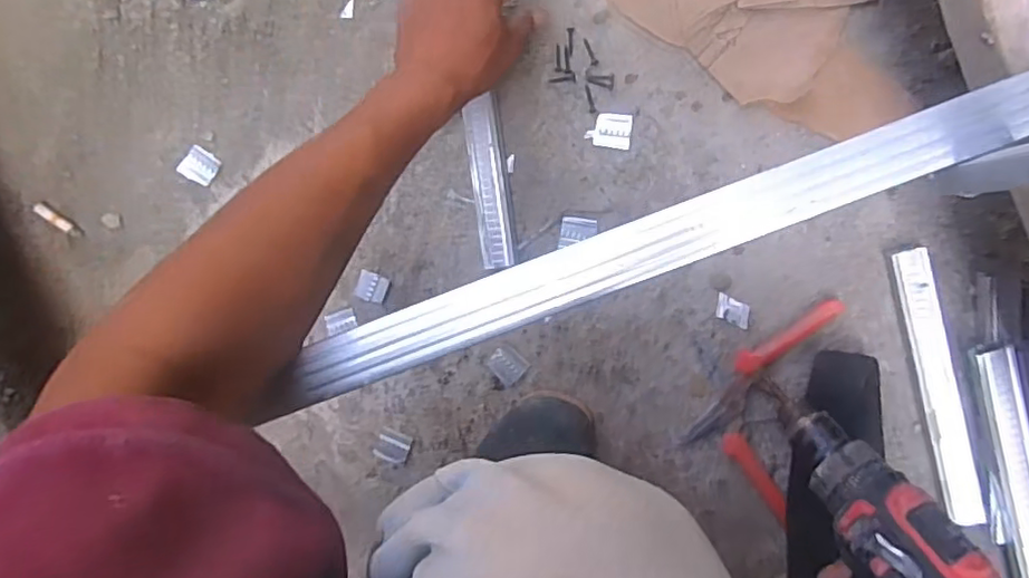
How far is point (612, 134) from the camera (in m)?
0.543
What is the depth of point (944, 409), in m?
0.503
